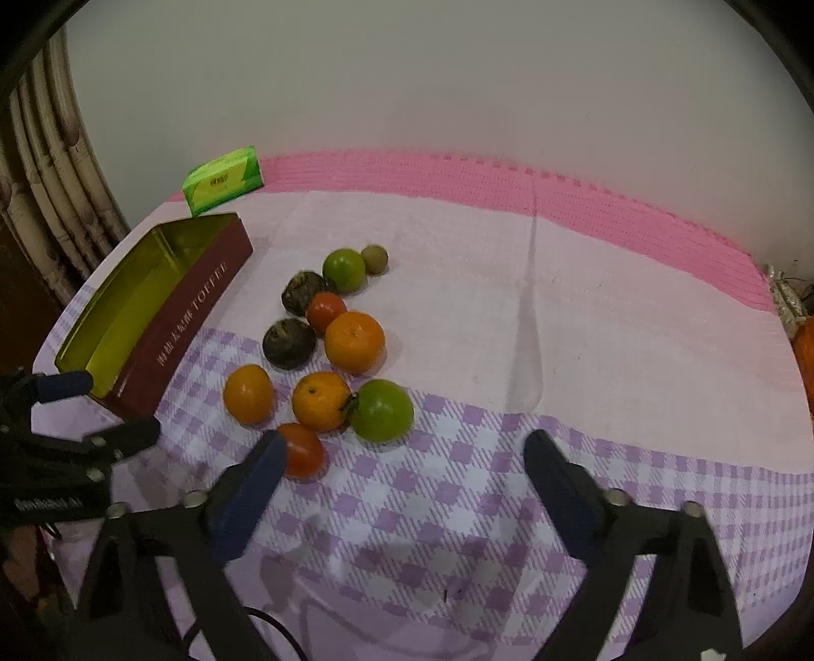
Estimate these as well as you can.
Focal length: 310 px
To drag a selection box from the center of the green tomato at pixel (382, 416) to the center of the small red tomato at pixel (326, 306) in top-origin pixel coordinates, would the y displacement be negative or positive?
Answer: Negative.
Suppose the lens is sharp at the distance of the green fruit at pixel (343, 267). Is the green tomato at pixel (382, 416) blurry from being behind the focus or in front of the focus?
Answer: In front of the focus.
